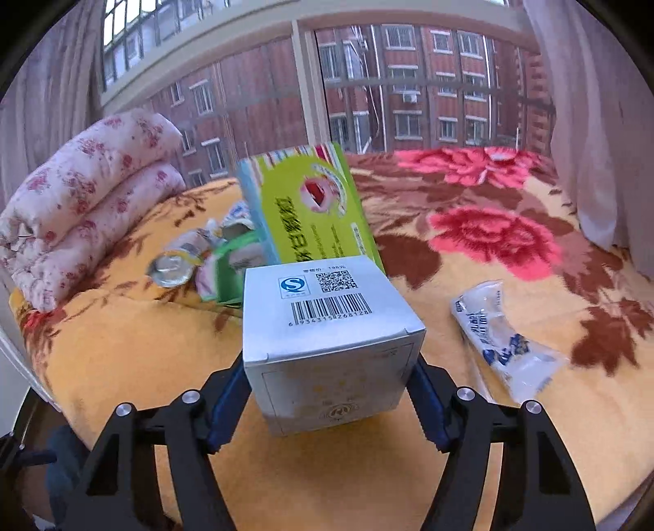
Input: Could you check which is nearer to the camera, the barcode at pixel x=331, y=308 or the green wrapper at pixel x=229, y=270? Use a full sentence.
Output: Between the barcode at pixel x=331, y=308 and the green wrapper at pixel x=229, y=270, the one that comes first in depth is the barcode.
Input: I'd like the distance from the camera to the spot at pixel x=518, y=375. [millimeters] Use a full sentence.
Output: In camera coordinates, the spot at pixel x=518, y=375 has a depth of 110 mm.
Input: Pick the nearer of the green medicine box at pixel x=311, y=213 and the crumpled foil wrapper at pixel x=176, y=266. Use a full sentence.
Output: Comparing the green medicine box at pixel x=311, y=213 with the crumpled foil wrapper at pixel x=176, y=266, the nearer to the camera is the green medicine box.
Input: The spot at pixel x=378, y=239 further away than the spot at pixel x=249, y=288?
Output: Yes
